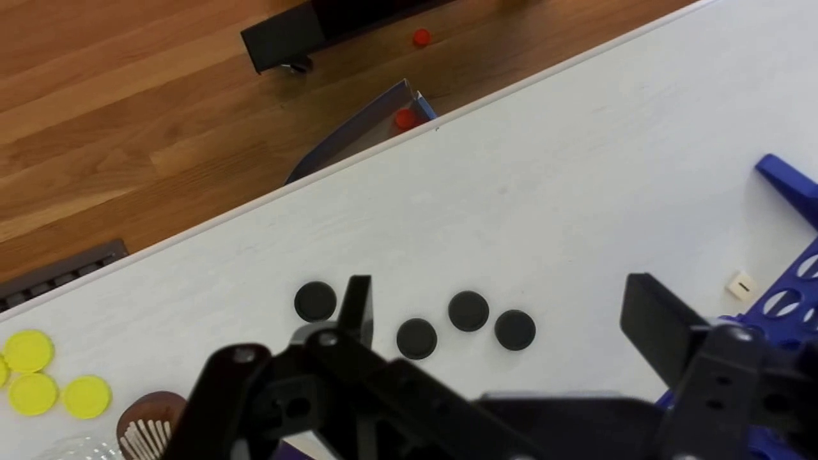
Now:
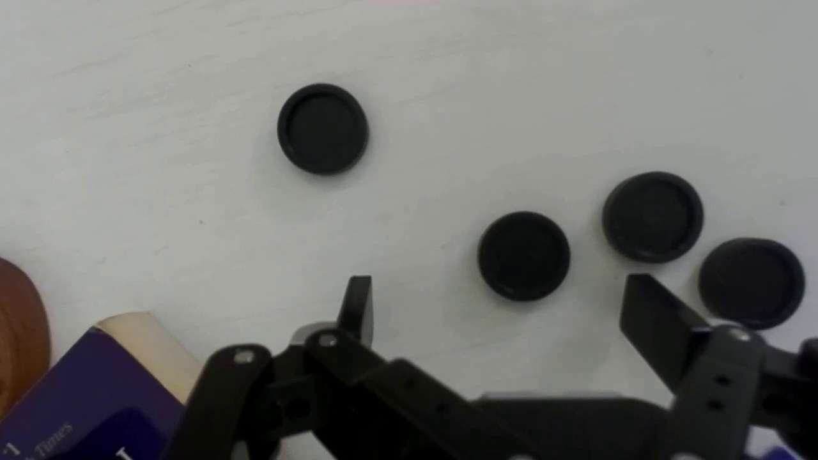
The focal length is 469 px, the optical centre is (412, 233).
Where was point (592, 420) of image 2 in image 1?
on the gripper
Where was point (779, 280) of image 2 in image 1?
[525, 326]
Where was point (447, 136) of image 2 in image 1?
[376, 291]
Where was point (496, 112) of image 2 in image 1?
[395, 276]
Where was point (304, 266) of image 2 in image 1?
hidden
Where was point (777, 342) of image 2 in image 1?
[532, 351]
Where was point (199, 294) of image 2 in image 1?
hidden
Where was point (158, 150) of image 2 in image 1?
[240, 323]
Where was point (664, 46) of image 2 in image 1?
[461, 236]
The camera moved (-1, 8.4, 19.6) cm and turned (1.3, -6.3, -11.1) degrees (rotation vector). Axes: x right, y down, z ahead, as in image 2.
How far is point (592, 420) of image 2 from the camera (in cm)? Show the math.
In image 1: it moves with the camera, so can't triangulate
Estimated depth ≈ 9.0 cm
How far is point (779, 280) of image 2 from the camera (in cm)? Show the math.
In image 1: (525, 326)
Lens distortion: small
Without the rotation = (525, 326) rotated by (-1.3, 6.3, 11.1) degrees = (560, 366)
Parallax in x = 560 − 779 = -219 px
Pixels from centre = 560 − 412 = 148 px
Depth = (focal length × move right − pixels from centre × move ahead) / parallax = (469 × (-1) − 148 × 19.6) / (-219) = (-469 − 2900.8) / (-219) = -3369.8 / (-219) = 15.4 cm
